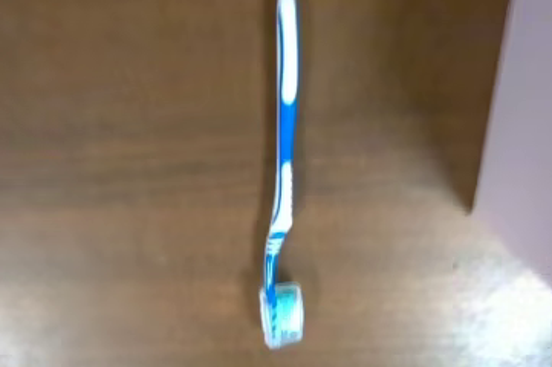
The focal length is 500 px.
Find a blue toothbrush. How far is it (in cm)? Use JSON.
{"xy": [282, 306], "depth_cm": 28.8}
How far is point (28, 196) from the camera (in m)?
0.273
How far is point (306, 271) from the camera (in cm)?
29.3
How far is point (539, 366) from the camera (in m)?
0.322
